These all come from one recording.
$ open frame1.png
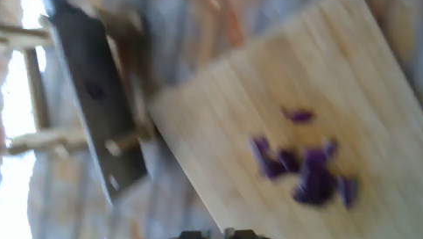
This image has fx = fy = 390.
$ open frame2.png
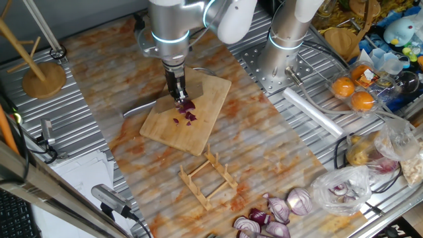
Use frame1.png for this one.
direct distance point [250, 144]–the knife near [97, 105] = 15.3 cm
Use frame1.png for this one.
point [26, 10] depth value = 42.5 cm
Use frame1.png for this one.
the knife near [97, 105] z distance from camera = 36.0 cm
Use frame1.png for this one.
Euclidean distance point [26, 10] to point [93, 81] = 13.1 cm
